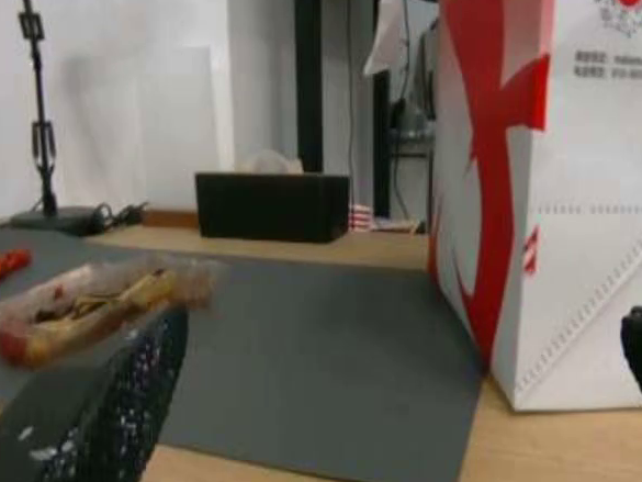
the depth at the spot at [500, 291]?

33.3 centimeters

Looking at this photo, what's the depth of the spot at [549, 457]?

27.2 centimeters

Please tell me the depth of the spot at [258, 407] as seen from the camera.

34.5 centimeters

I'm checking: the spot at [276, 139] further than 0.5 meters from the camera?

yes

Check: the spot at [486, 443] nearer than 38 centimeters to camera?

yes

